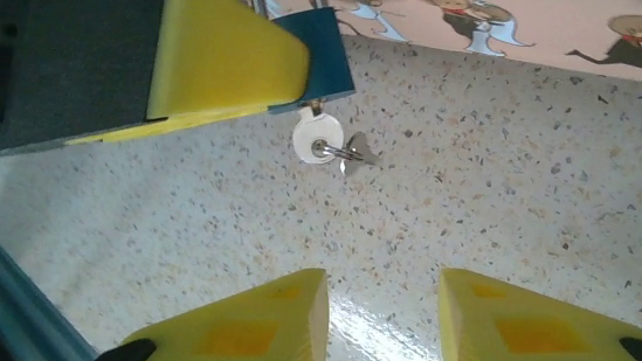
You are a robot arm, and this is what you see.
Query: Say the depth of the small blue padlock located at (318,58). (in mm)
Result: 123
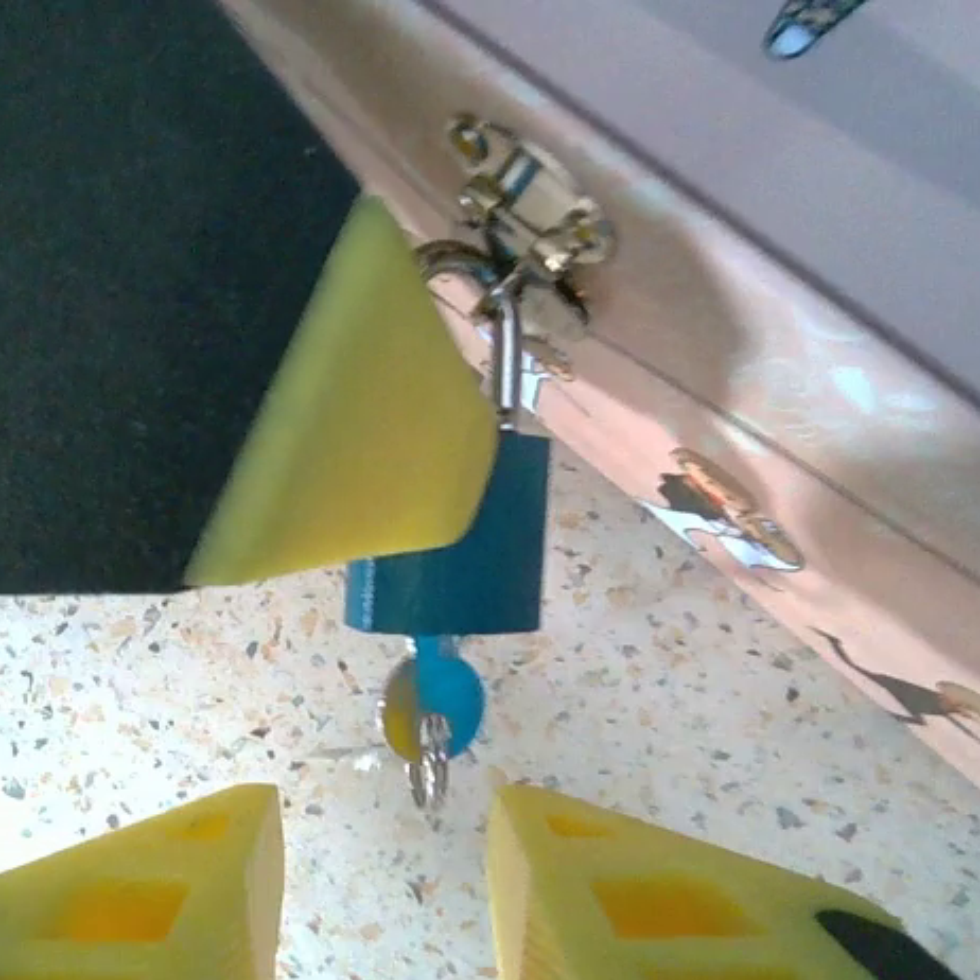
Query: Say the depth of the small blue metal padlock located at (446,556). (in mm)
Result: 98
